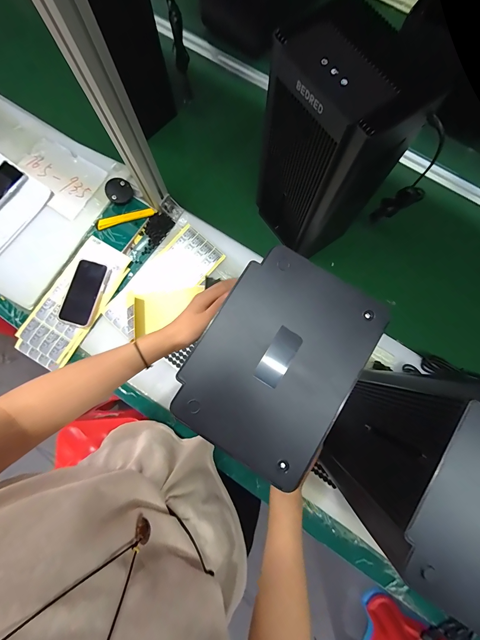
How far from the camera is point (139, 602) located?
0.211m

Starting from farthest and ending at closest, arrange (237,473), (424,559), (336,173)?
1. (237,473)
2. (336,173)
3. (424,559)

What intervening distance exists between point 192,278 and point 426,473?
52.1 centimetres

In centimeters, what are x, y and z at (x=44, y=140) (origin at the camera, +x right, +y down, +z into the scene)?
(-48.7, -44.9, 68.9)

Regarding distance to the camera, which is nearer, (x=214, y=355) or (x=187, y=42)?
(x=214, y=355)

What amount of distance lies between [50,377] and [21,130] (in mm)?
728

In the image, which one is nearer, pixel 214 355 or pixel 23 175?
pixel 214 355

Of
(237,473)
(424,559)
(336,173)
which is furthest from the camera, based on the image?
(237,473)

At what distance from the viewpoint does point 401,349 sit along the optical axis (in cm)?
60.0

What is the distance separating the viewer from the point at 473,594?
0.231 m

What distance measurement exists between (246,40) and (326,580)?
6.651 feet

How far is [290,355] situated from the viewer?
263 millimetres

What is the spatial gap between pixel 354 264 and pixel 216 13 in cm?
77.7

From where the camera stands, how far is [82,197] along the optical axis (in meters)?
0.664

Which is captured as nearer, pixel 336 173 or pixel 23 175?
pixel 336 173

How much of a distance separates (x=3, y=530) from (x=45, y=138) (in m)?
0.848

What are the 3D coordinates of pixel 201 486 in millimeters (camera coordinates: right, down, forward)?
(-57, 249, 421)

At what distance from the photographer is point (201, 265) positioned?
0.637 metres

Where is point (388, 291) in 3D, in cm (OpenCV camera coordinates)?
(34.5, -6.6, 64.2)

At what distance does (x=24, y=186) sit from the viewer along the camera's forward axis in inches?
26.13

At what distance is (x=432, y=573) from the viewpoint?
0.231 m

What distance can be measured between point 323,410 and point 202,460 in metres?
0.309

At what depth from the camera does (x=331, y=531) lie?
0.564 meters
